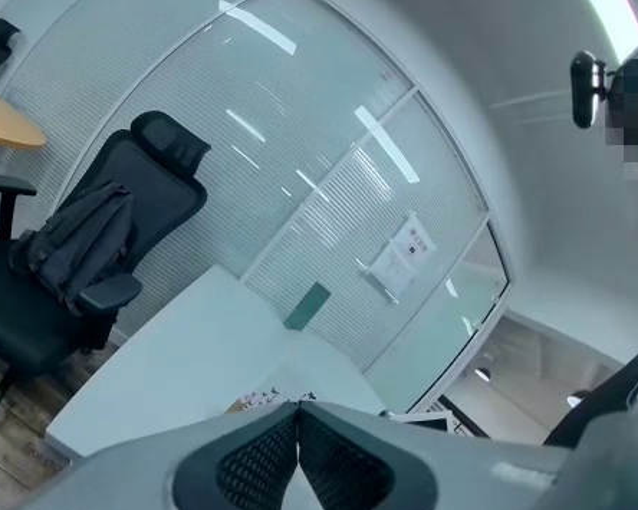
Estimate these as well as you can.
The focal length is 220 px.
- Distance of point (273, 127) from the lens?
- 106.1 centimetres.
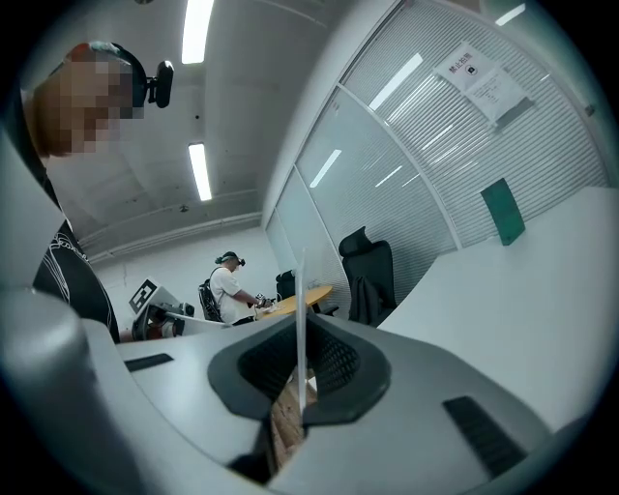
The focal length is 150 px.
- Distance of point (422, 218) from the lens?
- 82.1 centimetres.
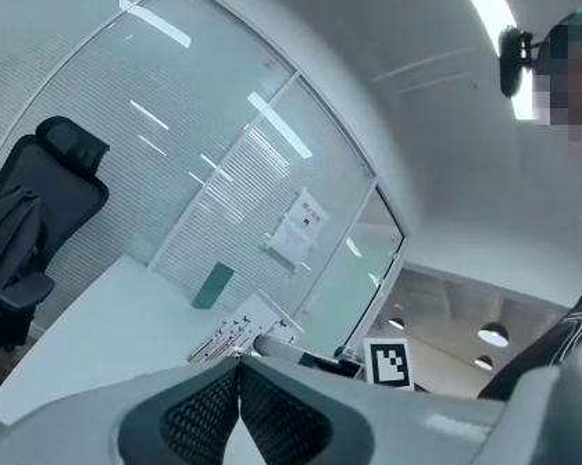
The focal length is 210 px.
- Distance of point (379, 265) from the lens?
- 218.0 centimetres.
